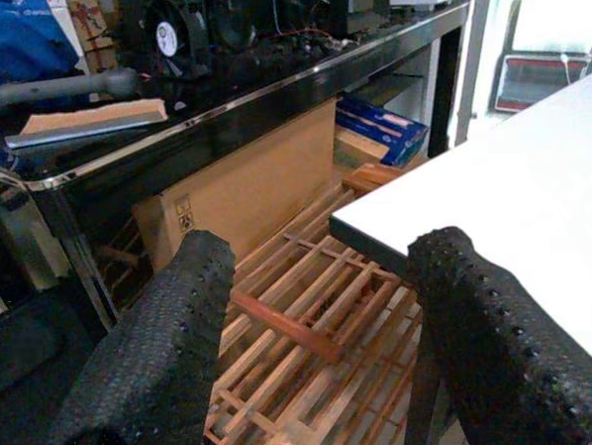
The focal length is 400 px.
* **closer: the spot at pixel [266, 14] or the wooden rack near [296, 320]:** the wooden rack near [296, 320]
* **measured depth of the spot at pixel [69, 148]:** 16.4 in
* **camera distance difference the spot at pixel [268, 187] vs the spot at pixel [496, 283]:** 24.2 in
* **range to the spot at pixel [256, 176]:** 25.7 in
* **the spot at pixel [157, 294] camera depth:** 2.7 in
